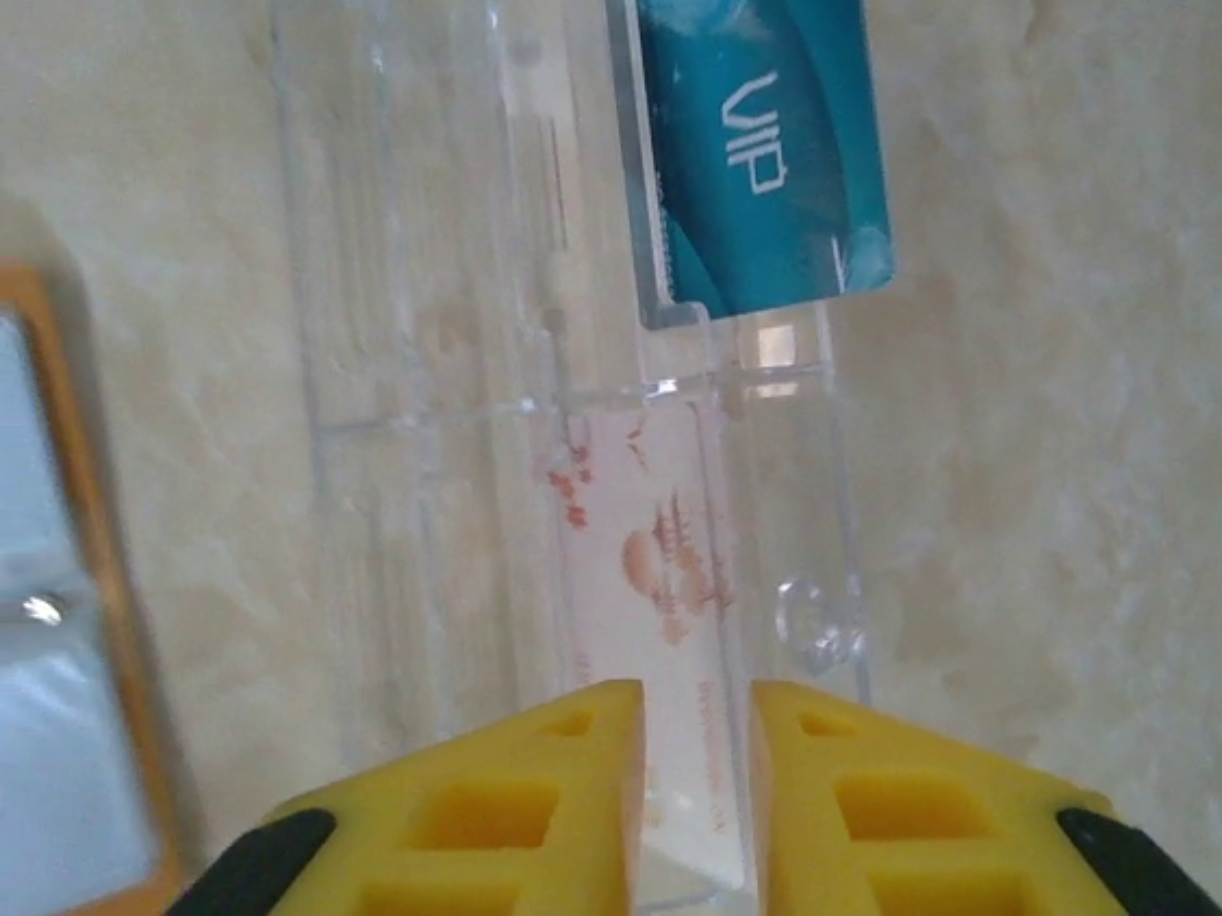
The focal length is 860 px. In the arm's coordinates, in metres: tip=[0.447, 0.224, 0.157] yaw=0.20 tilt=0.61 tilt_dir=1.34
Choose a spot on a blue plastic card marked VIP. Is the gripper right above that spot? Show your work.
Blue plastic card marked VIP: pixel (760, 92)
Going straight down, the gripper lands at: (585, 617)
Gap right in the image: about 0.026 m
Gap up in the image: about 0.097 m
Image right, in the arm's axes = (cos(yaw), sin(yaw)) = (cos(0.20), sin(0.20)) = (0.980, 0.199)
Image up, in the arm's axes = (-sin(yaw), cos(yaw)) = (-0.199, 0.980)
Move = gap right * image right + gap up * image up = 0.026 * (0.980, 0.199) + 0.097 * (-0.199, 0.980) = (0.006, 0.100) m
Goal = tip + move = (0.447, 0.224) + (0.006, 0.100) = (0.453, 0.324) m
Distance to move = sqrt(0.006^2 + 0.100^2) = 0.100 m
Lined up (within 0.02 m)? 0.100 >= 0.02, so no
